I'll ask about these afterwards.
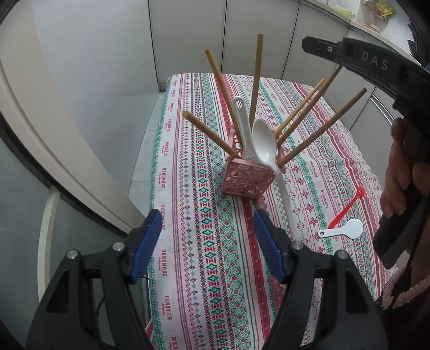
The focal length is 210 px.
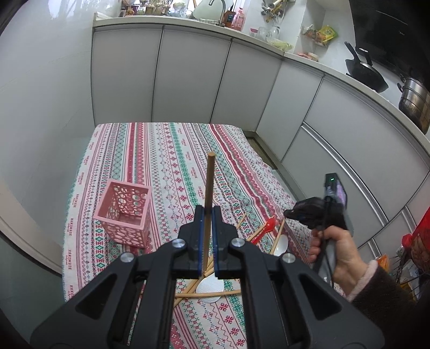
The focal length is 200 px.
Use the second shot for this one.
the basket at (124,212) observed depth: 11 inches
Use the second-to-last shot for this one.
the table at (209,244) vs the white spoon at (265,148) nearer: the white spoon
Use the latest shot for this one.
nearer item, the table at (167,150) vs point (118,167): point (118,167)
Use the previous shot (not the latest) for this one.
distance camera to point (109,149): 17 inches
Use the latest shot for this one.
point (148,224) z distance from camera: 11 inches
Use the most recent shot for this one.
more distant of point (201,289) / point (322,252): point (201,289)
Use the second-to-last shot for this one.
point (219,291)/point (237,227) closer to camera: point (219,291)
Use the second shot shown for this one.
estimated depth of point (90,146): 16 inches
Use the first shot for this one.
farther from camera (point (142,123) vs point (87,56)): point (142,123)
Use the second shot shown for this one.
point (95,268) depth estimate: 8 inches
